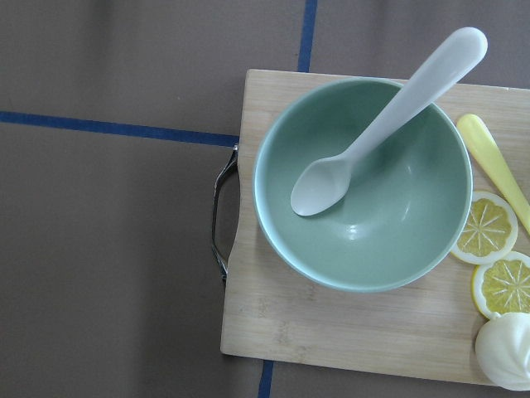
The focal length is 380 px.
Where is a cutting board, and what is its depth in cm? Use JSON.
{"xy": [415, 331], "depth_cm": 31.2}
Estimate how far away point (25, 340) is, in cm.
34.8
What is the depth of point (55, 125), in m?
0.346
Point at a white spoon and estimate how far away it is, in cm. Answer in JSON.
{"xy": [323, 184], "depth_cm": 28.1}
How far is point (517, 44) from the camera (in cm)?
32.0
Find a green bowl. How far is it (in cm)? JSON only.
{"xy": [398, 221], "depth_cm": 27.9}
